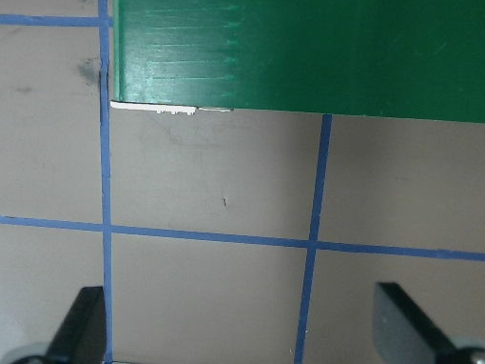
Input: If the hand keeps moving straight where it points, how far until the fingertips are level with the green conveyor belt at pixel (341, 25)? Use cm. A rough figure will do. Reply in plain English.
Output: Ignoring sideways offset, the green conveyor belt at pixel (341, 25) is ahead of the fingertips along the approach axis by 24 cm.
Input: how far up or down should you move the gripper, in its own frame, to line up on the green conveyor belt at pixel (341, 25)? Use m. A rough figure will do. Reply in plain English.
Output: The up/down offset of the green conveyor belt at pixel (341, 25) from the tool axis, in the gripper's own frame, is 0.13 m up.
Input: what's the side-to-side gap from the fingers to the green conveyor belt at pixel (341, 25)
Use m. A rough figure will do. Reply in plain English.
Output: With respect to the gripper tips, the lateral displacement of the green conveyor belt at pixel (341, 25) is 0.11 m to the right.
